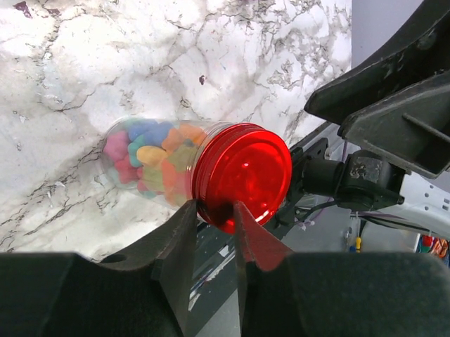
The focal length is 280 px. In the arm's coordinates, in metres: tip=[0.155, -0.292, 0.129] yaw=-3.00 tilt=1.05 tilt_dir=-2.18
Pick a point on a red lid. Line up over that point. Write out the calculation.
Red lid: at (244, 165)
Spot straight below the gripper: (214, 206)
Offset right in the image ~ 0.012 m
Offset up in the image ~ 0.022 m
Image right, in the arm's axes = (cos(yaw), sin(yaw)) = (cos(-3.00), sin(-3.00)) = (-0.990, -0.141)
Image up, in the arm's axes = (-sin(yaw), cos(yaw)) = (0.141, -0.990)
Move = offset right * image right + offset up * image up = 0.012 * (-0.990, -0.141) + 0.022 * (0.141, -0.990) = (-0.009, -0.023) m
New position = tip + move = (0.155, -0.292) + (-0.009, -0.023) = (0.146, -0.315) m
Length of the move = sqrt((-0.009)**2 + (-0.023)**2) = 0.025 m
Lined up before moving (within 0.02 m)? 0.025 >= 0.02, so no
